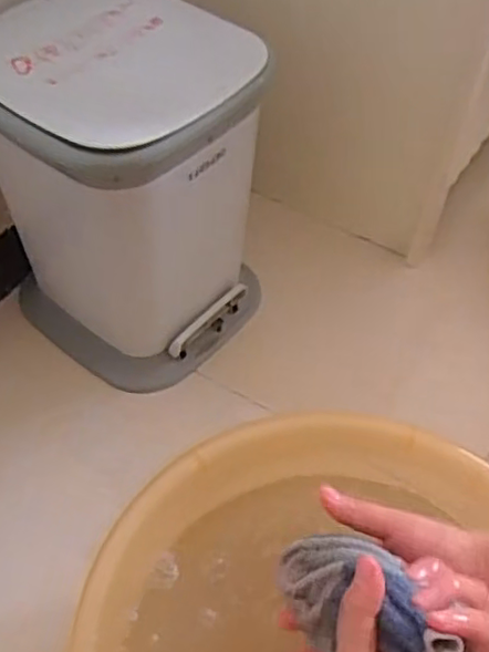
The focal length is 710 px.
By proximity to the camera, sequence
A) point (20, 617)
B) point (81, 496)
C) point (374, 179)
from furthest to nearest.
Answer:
point (374, 179) → point (81, 496) → point (20, 617)

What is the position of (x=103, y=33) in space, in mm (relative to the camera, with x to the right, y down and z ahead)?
(-120, -247, 603)

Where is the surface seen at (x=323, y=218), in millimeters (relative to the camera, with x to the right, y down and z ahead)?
(102, -139, 927)

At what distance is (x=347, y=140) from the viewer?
864 mm

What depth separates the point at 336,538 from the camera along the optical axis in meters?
0.462

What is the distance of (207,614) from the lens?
55.7 centimetres

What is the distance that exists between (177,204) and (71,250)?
116 millimetres

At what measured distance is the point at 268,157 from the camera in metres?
0.935

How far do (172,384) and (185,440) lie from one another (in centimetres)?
6.2

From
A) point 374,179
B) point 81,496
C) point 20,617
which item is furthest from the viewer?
point 374,179

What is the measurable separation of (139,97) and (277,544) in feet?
1.264

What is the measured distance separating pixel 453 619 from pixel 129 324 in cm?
45.9

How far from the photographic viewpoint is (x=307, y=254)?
954 mm

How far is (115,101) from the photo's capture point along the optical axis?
553 mm

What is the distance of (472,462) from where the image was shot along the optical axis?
0.590 metres

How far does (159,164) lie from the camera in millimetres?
547

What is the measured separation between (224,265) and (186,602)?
358 millimetres

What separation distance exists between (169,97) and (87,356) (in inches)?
12.23

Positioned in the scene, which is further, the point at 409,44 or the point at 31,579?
the point at 409,44

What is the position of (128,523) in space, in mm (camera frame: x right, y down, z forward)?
(-89, 151, 531)

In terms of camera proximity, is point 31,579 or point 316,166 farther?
point 316,166

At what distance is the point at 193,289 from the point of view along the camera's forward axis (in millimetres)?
756

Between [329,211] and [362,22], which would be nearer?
[362,22]
